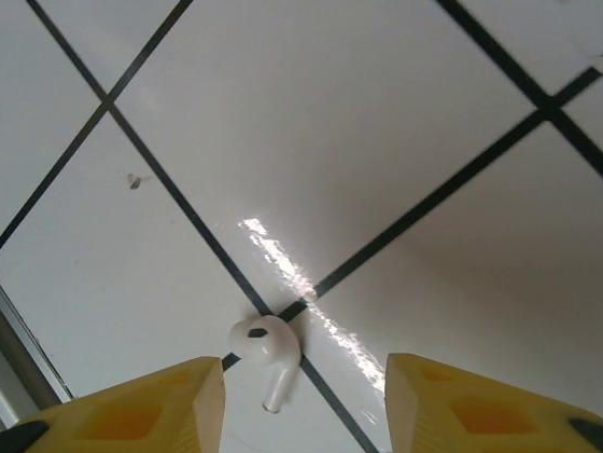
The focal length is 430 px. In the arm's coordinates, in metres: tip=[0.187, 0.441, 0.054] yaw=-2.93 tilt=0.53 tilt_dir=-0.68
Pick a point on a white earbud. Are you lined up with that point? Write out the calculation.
White earbud: pixel (265, 340)
Where the gripper would land: (348, 324)
Error right in the picture: about -0.022 m
Error up in the picture: about -0.002 m
Picture right, in the arm's axes = (cos(yaw), sin(yaw)) = (cos(-2.93), sin(-2.93)) = (-0.978, -0.210)
Picture up, in the arm's axes = (-sin(yaw), cos(yaw)) = (0.210, -0.978)
Move = error right * picture right + error up * picture up = -0.022 * (-0.978, -0.210) + (-0.002) * (0.210, -0.978) = (0.021, 0.007) m
Goal = tip + move = (0.187, 0.441) + (0.021, 0.007) = (0.208, 0.448) m
Length of the move = sqrt(0.021^2 + 0.007^2) = 0.022 m
Lined up (within 0.02 m)? 0.022 >= 0.02, so no
